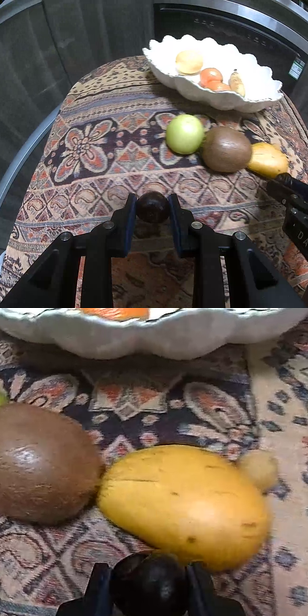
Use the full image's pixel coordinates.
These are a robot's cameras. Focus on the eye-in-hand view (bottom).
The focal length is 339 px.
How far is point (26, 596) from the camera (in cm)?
14.2
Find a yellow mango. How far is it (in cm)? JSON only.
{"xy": [188, 505], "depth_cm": 12.7}
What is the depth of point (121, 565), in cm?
11.3
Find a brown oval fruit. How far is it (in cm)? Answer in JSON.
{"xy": [33, 462], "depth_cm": 12.7}
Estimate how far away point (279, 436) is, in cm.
17.5
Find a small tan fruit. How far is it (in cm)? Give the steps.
Pixel: (259, 470)
Edge pixels: (247, 452), (277, 483)
Apparent size = sqrt((277 - 247)^2 + (483 - 452)^2) = 43 px
True size ≈ 2.1 cm
Distance from the camera = focal length * true size / apparent size = 339 * 2.1 / 43 = 16.6 cm
